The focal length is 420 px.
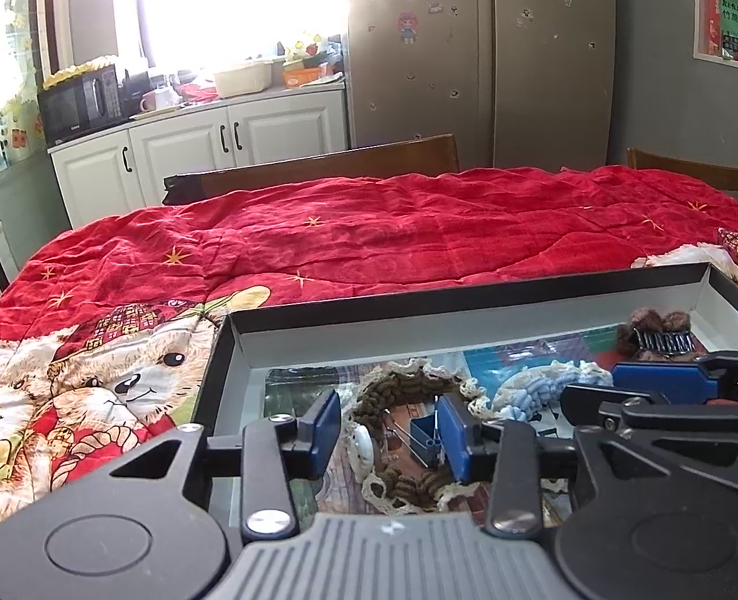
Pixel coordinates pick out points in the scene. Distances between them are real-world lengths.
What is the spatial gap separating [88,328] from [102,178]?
5.436 ft

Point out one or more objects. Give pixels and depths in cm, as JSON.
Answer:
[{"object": "black clip", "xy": [659, 330], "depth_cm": 18.3}, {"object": "red bear-print quilt", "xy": [399, 234], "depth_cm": 35.5}, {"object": "shallow black box", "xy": [455, 293], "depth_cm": 22.3}, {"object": "fridge", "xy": [484, 52], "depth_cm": 109.6}, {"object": "brown crocheted scrunchie", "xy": [399, 392], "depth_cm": 18.9}, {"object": "blue crocheted scrunchie", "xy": [540, 386], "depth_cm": 18.0}]

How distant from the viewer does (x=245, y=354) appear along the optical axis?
0.714 feet

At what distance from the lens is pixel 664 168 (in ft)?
1.907

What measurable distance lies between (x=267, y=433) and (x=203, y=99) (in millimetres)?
1750

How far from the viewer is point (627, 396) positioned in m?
0.130

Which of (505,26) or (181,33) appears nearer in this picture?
(505,26)

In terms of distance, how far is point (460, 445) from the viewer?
10.0 cm

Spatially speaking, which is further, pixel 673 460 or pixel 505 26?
pixel 505 26

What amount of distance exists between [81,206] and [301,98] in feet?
3.697

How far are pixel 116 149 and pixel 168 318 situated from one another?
1629 millimetres

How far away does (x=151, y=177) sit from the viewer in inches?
61.00

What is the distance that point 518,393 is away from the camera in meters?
0.178

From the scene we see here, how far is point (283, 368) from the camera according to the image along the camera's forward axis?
220mm

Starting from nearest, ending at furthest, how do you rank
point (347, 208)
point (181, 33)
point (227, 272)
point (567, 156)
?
1. point (227, 272)
2. point (347, 208)
3. point (567, 156)
4. point (181, 33)

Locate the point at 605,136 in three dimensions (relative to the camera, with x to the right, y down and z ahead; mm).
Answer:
(835, -589, 1252)

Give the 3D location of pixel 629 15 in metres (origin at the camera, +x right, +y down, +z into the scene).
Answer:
(0.891, -1.004, 1.011)

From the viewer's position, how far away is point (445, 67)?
3.675ft
